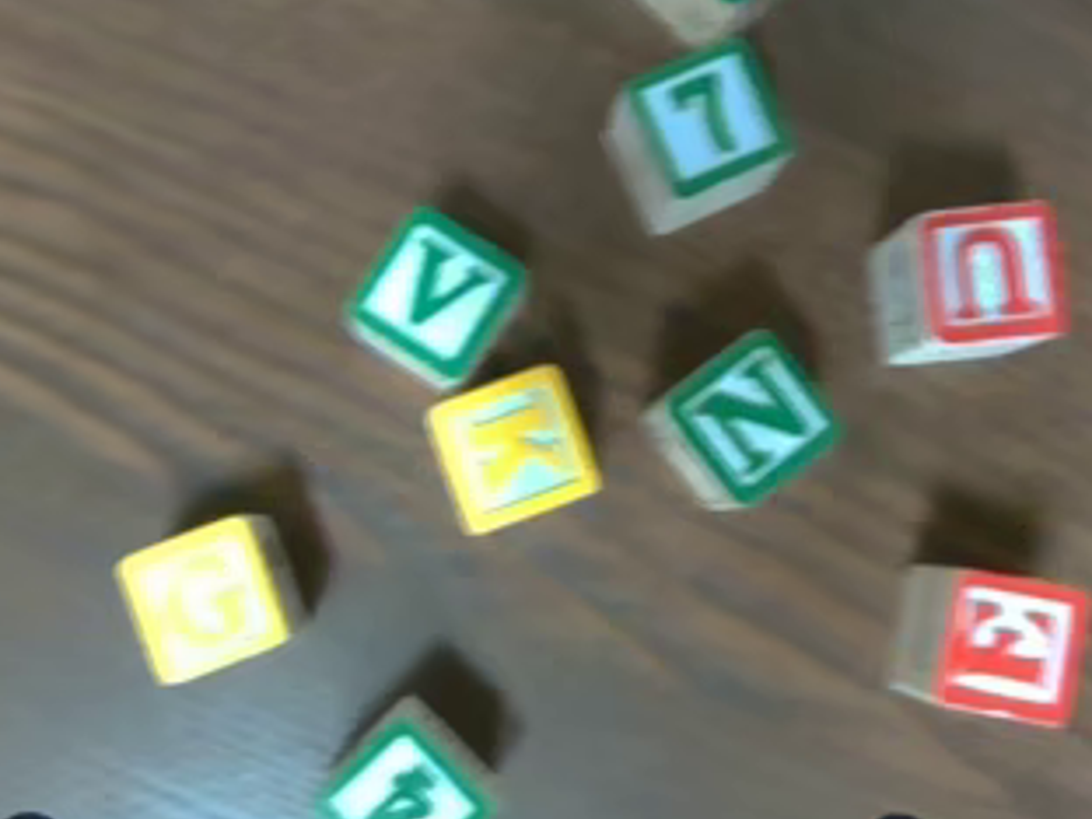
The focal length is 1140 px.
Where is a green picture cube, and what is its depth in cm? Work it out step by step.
Location: (435, 299)
Opposite edges: (396, 361), (478, 238)
Apparent size = sqrt((478 - 396)**2 + (361 - 238)**2) = 148 px
Real size ~ 3.3 cm
Depth = focal length * real size / apparent size = 1140 * 3.3 / 148 = 25.4 cm
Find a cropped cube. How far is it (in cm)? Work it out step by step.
Location: (967, 271)
Opposite edges: (959, 212), (977, 354)
Apparent size = sqrt((977 - 959)**2 + (354 - 212)**2) = 143 px
Real size ~ 3.2 cm
Depth = focal length * real size / apparent size = 1140 * 3.2 / 143 = 25.5 cm
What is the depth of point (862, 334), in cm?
27.9
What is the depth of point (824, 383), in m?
0.279
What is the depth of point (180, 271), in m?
0.285
